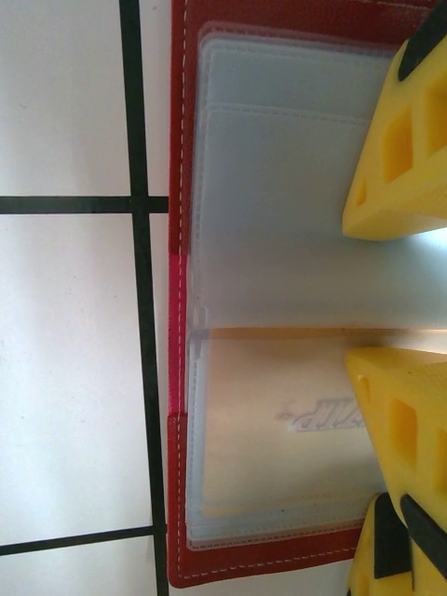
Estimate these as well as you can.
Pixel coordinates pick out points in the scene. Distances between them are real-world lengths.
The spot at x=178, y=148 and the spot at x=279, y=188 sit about 2.3 centimeters from each other.
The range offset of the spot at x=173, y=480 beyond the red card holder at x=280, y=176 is 2.3 centimeters.
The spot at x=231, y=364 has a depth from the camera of 9.0 centimeters.
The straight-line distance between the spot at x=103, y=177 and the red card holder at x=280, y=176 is 4.0 centimeters.
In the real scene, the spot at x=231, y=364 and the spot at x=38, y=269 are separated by 5.1 centimeters, point to point.
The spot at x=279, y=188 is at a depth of 8.0 centimeters.
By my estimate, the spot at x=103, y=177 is 8.3 centimeters from the camera.
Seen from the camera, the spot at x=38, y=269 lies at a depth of 8.6 centimeters.
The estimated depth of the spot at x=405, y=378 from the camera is 6.4 centimeters.
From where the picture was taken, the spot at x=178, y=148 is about 7.9 centimeters away.
